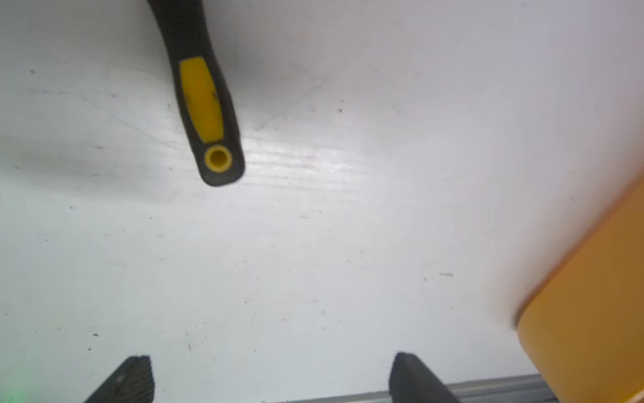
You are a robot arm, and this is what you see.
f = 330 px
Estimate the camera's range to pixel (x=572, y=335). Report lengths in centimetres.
21.7 cm
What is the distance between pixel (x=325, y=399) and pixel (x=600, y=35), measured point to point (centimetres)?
24.4 cm
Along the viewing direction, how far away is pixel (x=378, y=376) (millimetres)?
252 mm
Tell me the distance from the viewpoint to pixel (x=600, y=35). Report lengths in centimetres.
14.0 cm
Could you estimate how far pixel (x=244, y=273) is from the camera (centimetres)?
15.3 cm
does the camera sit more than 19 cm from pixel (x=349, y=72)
No
